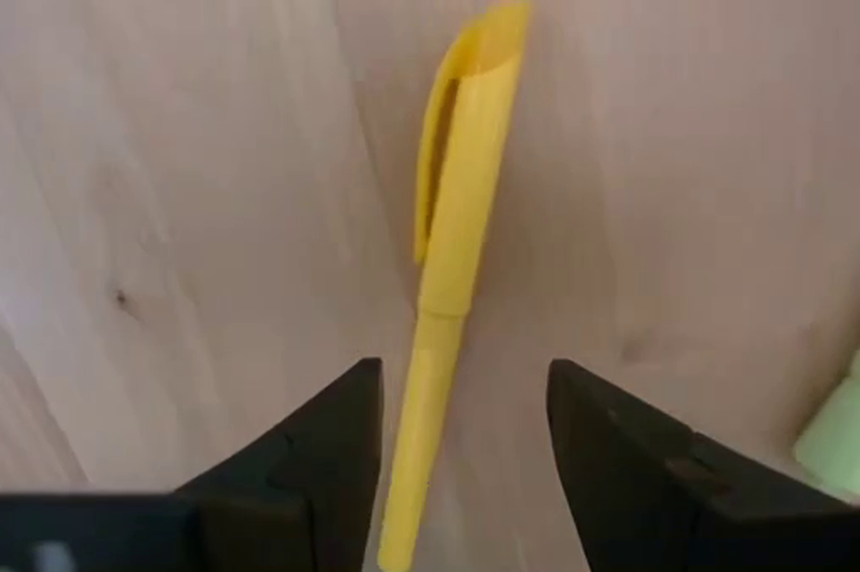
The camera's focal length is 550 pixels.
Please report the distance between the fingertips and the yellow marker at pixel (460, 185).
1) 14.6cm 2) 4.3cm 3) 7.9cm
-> 2)
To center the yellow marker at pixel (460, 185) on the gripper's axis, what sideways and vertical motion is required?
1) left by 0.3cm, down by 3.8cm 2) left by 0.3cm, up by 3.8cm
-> 2)
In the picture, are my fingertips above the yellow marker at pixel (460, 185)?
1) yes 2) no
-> 2)
